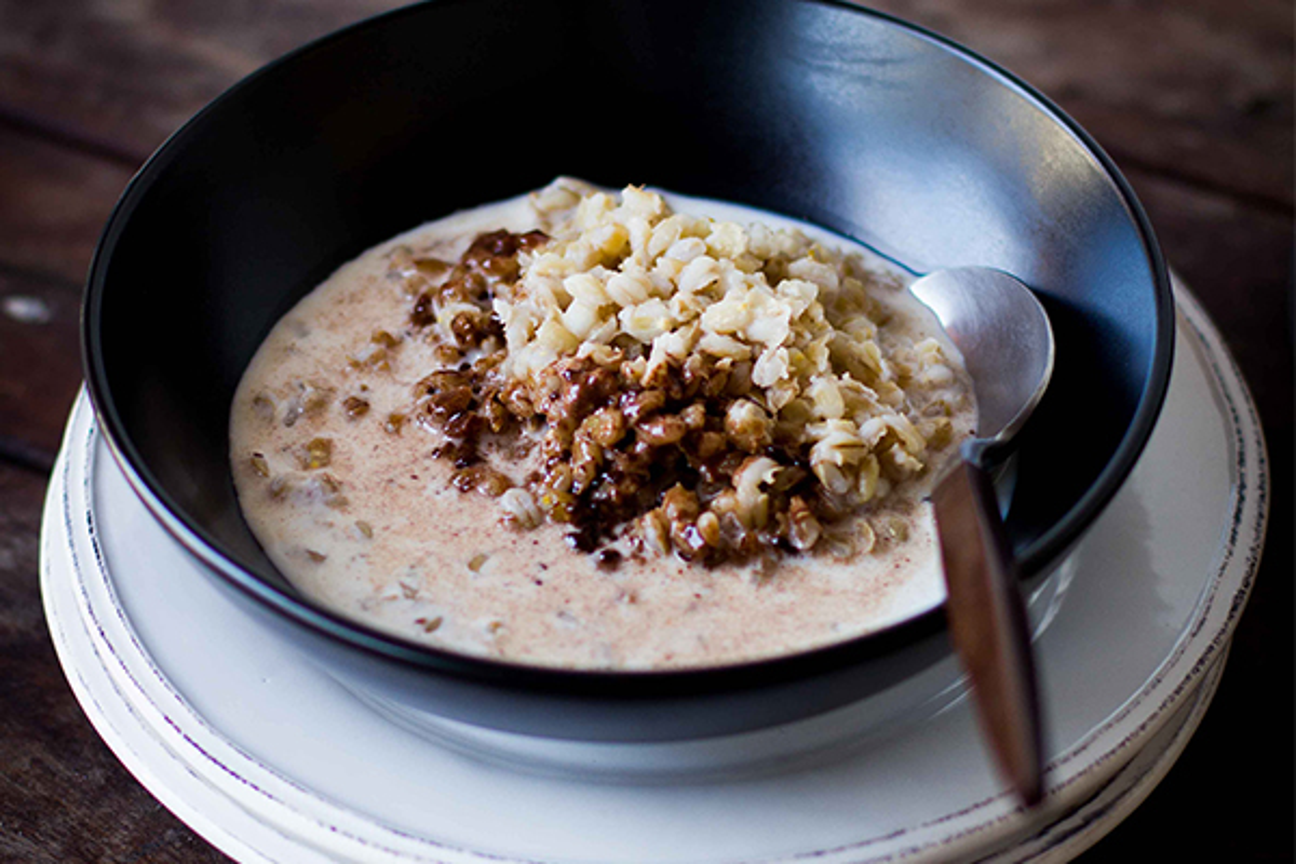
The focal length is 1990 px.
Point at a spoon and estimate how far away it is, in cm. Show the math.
Position in the image: (973, 506)
Edge pixels: (981, 268), (1029, 804)
Apparent size = sqrt((1029 - 981)^2 + (804 - 268)^2) = 538 px
Actual size ≈ 10.3 cm
Distance = focal length * actual size / apparent size = 1990 * 10.3 / 538 = 38.1 cm
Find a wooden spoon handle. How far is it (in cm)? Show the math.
Position in the image: (988, 625)
Edge pixels: (957, 465), (1031, 802)
Apparent size = sqrt((1031 - 957)^2 + (802 - 465)^2) = 345 px
Actual size ≈ 6.0 cm
Distance = focal length * actual size / apparent size = 1990 * 6.0 / 345 = 34.6 cm
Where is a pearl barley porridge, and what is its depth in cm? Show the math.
Position in the image: (608, 433)
Edge pixels: (232, 433), (964, 433)
Apparent size = 964 - 232 = 732 px
Actual size ≈ 15.9 cm
Distance = focal length * actual size / apparent size = 1990 * 15.9 / 732 = 43.2 cm
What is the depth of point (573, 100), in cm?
53.4
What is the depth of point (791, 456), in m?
0.426
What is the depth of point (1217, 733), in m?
0.451
